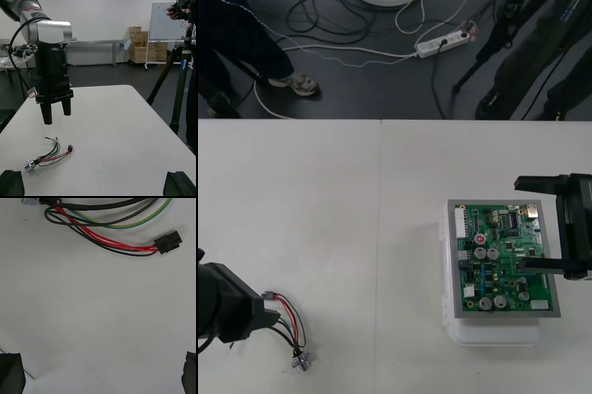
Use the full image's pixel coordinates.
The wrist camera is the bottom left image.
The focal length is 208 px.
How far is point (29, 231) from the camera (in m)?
0.24
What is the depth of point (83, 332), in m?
0.31
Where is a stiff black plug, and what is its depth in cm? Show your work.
Pixel: (168, 241)
Edge pixels: (157, 247), (180, 236)
Size in pixels = sqrt((180 - 157)**2 + (247 - 236)**2) = 25 px
Physical size ~ 2.6 cm
Depth = focal length * physical size / size in pixels = 208 * 2.6 / 25 = 21.6 cm
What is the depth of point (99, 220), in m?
0.23
